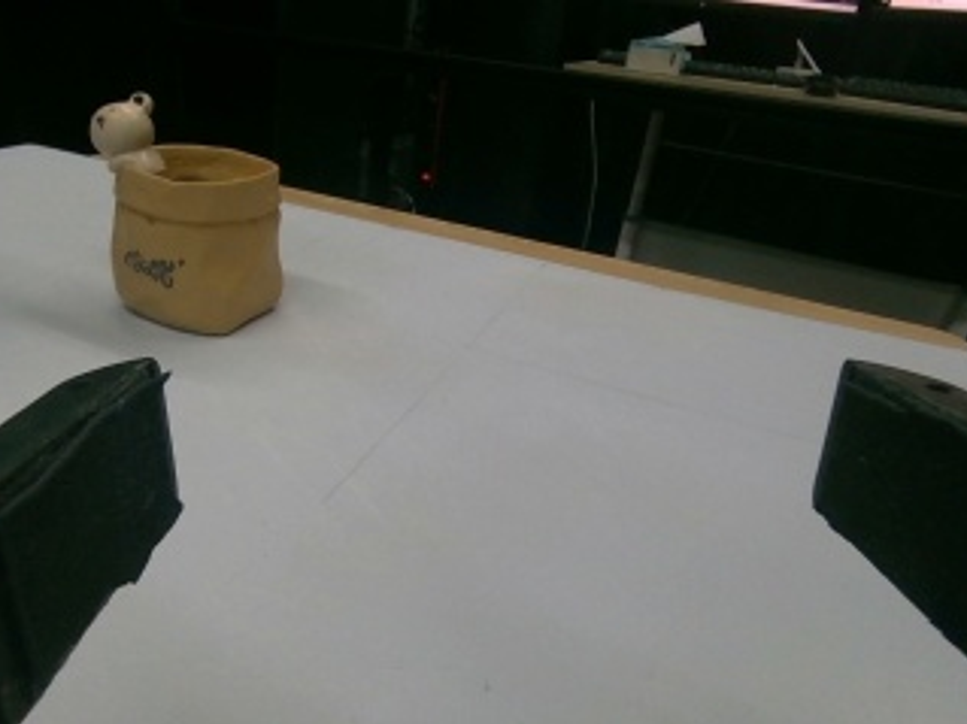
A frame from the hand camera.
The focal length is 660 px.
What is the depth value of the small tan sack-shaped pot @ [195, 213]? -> Looks like 0.294 metres.
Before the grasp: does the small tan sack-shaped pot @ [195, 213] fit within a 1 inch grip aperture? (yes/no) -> no
